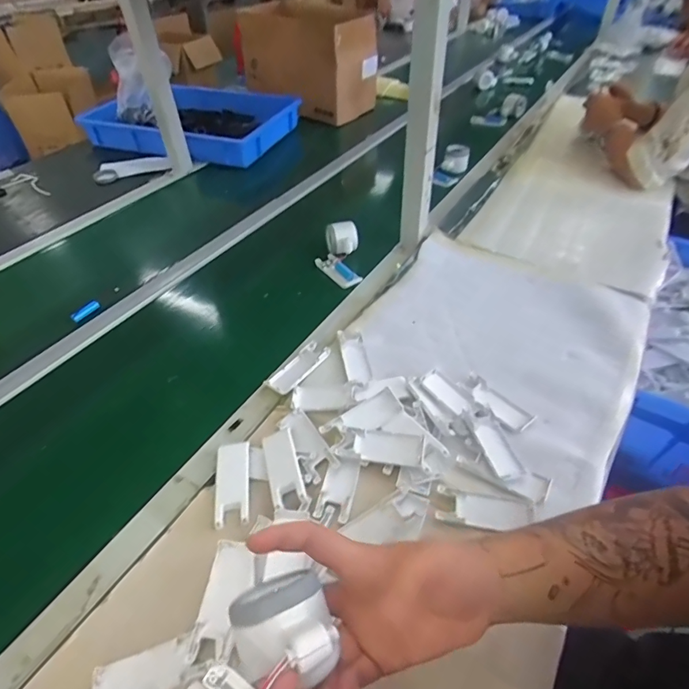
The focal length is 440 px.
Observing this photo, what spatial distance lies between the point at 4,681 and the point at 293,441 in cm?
34.5

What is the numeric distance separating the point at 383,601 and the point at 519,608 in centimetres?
10.1

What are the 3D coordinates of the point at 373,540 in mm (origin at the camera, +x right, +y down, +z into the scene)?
(31, 208, 466)

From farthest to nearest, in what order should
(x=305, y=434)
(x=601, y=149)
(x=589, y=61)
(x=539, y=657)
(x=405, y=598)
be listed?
(x=589, y=61) → (x=601, y=149) → (x=305, y=434) → (x=539, y=657) → (x=405, y=598)

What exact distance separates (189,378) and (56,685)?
42.8cm

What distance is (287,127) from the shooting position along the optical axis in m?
1.309

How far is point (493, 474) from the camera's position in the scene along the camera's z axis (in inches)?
20.50

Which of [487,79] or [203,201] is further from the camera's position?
[487,79]

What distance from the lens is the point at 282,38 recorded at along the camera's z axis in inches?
56.17

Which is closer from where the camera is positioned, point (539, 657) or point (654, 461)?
point (539, 657)

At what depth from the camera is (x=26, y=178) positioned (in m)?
1.148

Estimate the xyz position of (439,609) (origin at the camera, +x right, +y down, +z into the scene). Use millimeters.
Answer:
(63, 176, 292)

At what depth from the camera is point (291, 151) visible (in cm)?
133.0

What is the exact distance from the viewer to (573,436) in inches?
22.23

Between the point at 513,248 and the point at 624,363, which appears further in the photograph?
the point at 513,248

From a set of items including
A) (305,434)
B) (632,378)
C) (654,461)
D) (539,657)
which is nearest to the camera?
(539,657)

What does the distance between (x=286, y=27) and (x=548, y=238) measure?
3.565ft

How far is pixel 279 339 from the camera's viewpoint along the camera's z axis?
78.0 cm

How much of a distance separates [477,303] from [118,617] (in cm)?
64.8

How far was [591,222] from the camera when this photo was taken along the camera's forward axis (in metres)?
0.952

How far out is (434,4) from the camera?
1.987ft

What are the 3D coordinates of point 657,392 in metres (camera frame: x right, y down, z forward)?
(0.597, 0.091, 0.838)

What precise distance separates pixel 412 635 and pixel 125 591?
313mm
